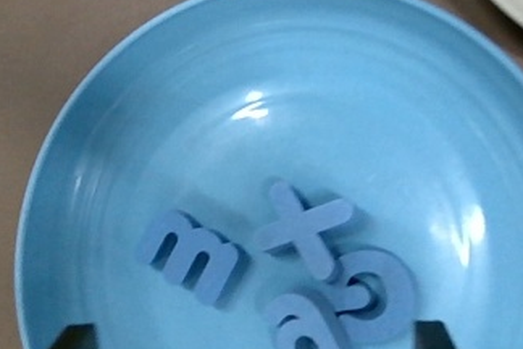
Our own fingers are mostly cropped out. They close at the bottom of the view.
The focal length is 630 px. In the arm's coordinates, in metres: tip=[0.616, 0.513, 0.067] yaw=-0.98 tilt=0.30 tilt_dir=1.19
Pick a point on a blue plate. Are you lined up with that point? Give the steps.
Blue plate: at (260, 91)
Going straight down, the gripper lands at: (294, 299)
Offset right in the image ~ -0.013 m
Offset up in the image ~ 0.076 m
Image right, in the arm's axes = (cos(yaw), sin(yaw)) = (cos(-0.98), sin(-0.98)) = (0.557, -0.830)
Image up, in the arm's axes = (-sin(yaw), cos(yaw)) = (0.830, 0.557)
Move = offset right * image right + offset up * image up = -0.013 * (0.557, -0.830) + 0.076 * (0.830, 0.557) = (0.056, 0.053) m
Target = tip + move = (0.616, 0.513) + (0.056, 0.053) = (0.672, 0.566) m
Length of the move = sqrt(0.056**2 + 0.053**2) = 0.077 m
Lined up (within 0.02 m)? 0.077 >= 0.02, so no
